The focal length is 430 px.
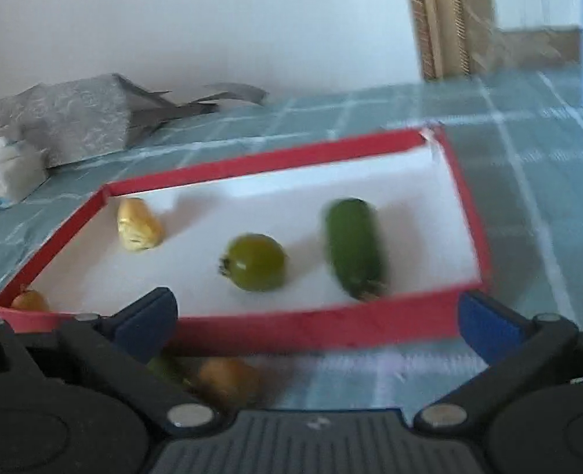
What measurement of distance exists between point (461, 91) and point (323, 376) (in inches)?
17.85

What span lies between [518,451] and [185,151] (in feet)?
1.763

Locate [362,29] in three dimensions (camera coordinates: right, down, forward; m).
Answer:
(0.125, -0.370, 0.704)

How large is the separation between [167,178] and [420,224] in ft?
0.768

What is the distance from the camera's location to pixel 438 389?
17.6cm

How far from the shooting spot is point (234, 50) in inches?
30.96

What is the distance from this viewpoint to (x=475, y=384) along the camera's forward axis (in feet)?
0.218

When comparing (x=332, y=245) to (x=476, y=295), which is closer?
(x=476, y=295)

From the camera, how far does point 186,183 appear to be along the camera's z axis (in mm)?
387

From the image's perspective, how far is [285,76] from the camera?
2.596 feet

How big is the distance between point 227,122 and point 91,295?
0.380m

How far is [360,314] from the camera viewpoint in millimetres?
189

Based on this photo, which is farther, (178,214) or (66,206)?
(66,206)

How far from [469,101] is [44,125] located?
629 mm

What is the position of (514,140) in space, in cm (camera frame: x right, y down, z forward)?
(20.7, -8.6, 35.7)

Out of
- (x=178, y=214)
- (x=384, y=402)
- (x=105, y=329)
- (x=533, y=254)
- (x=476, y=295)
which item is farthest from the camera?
(x=178, y=214)

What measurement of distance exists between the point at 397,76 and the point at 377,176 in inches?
18.79

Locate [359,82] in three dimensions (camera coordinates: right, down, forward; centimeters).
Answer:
(12.5, -28.5, 76.1)

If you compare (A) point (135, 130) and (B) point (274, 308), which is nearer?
(B) point (274, 308)

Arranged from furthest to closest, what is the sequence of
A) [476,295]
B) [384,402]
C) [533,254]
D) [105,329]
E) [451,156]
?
1. [451,156]
2. [533,254]
3. [384,402]
4. [476,295]
5. [105,329]

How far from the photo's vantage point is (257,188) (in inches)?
14.62

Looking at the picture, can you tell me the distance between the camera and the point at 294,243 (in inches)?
11.67

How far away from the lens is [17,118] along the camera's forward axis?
596 millimetres
